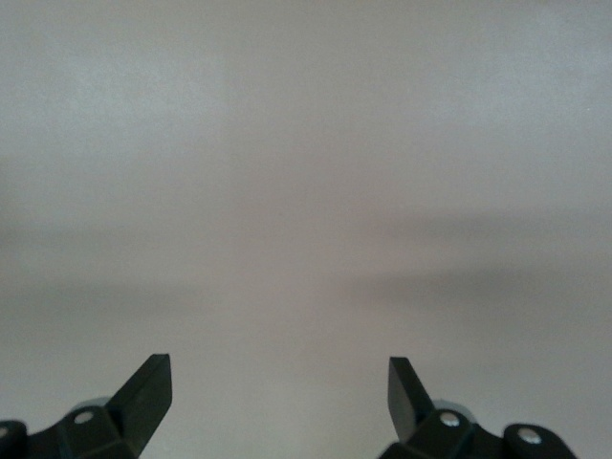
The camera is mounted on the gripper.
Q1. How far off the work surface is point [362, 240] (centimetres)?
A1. about 0 cm

